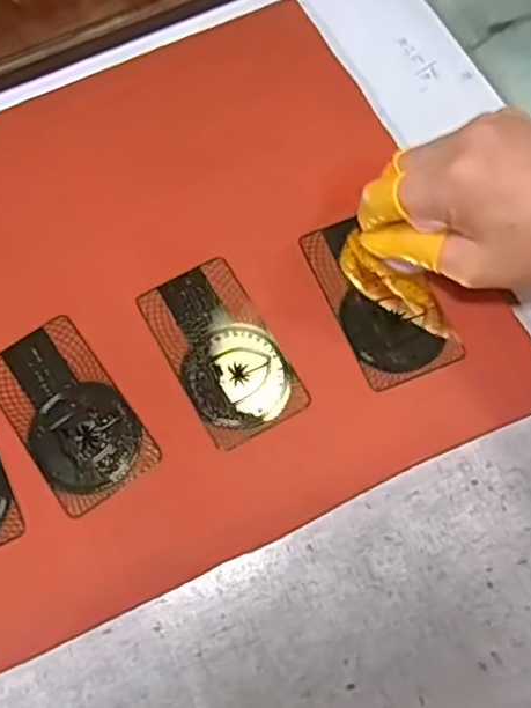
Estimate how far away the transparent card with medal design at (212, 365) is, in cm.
32.1
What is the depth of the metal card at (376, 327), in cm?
33.1
